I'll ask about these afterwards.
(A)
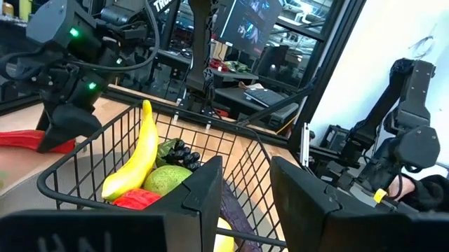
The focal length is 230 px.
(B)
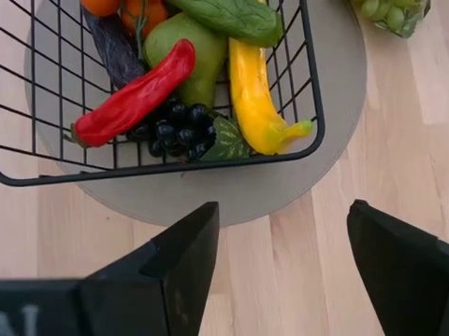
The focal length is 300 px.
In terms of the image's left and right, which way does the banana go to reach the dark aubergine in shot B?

left

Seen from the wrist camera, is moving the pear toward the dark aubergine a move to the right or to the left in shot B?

left

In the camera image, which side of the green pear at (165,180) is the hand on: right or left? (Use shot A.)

right

